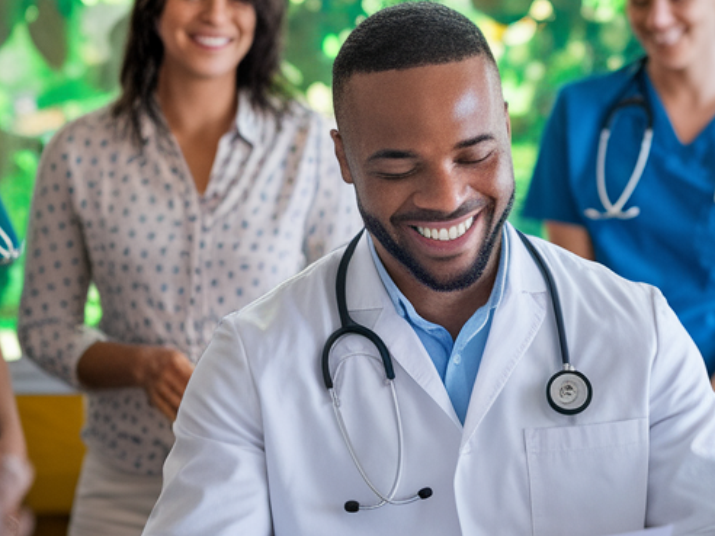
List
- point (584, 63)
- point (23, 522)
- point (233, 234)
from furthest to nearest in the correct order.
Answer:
point (584, 63) → point (233, 234) → point (23, 522)

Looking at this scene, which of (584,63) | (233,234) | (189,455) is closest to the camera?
(189,455)

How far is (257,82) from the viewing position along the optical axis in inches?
111

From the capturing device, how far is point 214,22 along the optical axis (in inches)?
109

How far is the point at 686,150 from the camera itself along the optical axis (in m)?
2.99

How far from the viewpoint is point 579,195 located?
120 inches

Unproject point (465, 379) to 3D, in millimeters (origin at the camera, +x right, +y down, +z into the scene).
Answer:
(143, 148, 1911)

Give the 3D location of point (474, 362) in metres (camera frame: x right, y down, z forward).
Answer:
(0.16, 0.13, 1.92)

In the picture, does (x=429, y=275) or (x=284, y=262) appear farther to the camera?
(x=284, y=262)

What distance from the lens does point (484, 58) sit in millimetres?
1960

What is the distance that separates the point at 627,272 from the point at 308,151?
732 mm

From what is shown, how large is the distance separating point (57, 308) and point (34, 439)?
103 cm

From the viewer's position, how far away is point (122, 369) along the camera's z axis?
258cm

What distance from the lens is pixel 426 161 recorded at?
1907 millimetres

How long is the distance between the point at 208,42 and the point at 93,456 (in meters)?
0.81

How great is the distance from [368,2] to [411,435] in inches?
84.3

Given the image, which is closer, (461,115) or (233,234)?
(461,115)

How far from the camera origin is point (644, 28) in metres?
3.02

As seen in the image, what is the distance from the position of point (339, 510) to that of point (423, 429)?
0.15m

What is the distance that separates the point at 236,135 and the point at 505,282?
3.17ft

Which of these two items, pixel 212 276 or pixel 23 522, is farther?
pixel 212 276

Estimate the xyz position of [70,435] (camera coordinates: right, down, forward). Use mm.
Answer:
(-719, 420, 3690)

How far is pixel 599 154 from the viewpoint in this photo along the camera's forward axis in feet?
9.99
